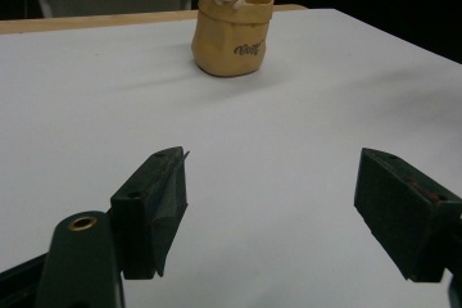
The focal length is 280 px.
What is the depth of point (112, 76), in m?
0.282
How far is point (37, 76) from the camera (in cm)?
26.1
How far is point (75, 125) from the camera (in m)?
0.221
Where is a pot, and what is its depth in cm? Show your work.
Pixel: (231, 39)
Endpoints: (193, 38), (266, 38)
Apparent span = 266 - 193 = 73 px
Actual span ~ 8.0 cm
Depth = focal length * actual span / apparent span = 280 * 8.0 / 73 = 30.7 cm
